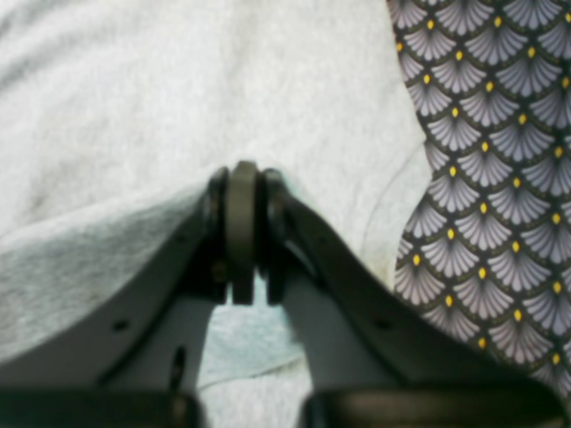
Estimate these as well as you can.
* **the surface at (109, 52) camera range:** 8.3 in
* **distance the surface at (498, 340) to the surface at (91, 131):** 11.0 in
* **front-most of the surface at (342, 375), the surface at (523, 353):** the surface at (342, 375)
* **range to the surface at (91, 131):** 7.9 in
* **nearer to lens (the surface at (272, 368) / the surface at (363, 106)):** the surface at (272, 368)
